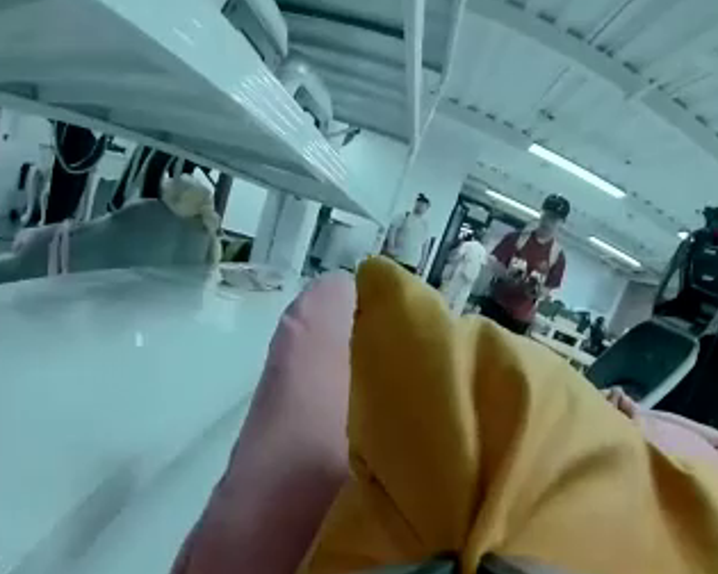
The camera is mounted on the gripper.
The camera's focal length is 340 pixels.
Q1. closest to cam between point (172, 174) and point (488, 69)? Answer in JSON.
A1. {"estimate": "point (172, 174)"}

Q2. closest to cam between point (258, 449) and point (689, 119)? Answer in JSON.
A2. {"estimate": "point (258, 449)"}

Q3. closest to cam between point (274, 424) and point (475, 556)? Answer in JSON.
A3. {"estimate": "point (475, 556)"}

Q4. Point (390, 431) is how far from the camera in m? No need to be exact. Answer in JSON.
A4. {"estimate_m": 0.11}

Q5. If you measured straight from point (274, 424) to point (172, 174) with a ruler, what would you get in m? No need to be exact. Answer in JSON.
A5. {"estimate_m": 1.25}

